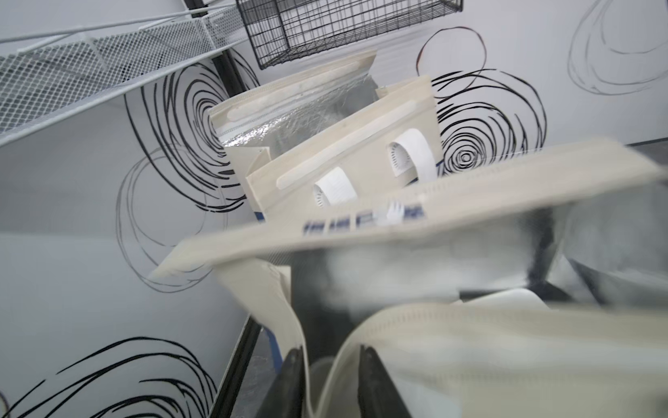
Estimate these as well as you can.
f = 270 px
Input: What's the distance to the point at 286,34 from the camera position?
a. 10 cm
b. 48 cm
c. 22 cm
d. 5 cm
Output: b
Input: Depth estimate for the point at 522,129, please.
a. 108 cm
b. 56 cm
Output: b
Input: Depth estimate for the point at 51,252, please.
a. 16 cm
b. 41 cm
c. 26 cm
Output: c
